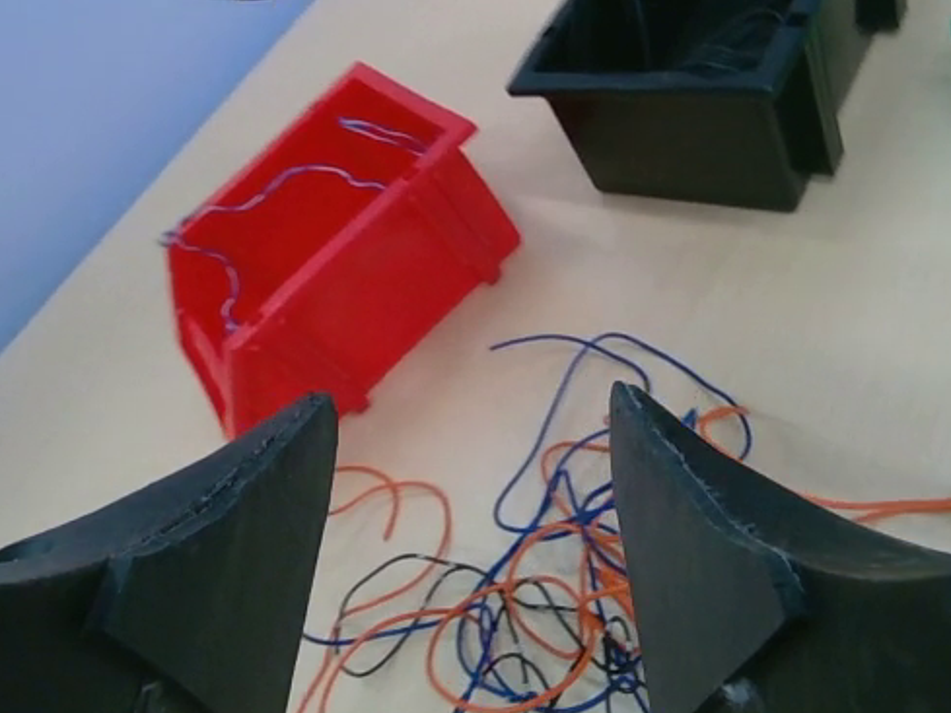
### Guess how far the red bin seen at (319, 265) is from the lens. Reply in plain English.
320 millimeters, roughly.

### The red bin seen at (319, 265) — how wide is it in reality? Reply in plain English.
About 129 millimeters.

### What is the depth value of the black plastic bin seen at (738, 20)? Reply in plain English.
It's 405 millimeters away.

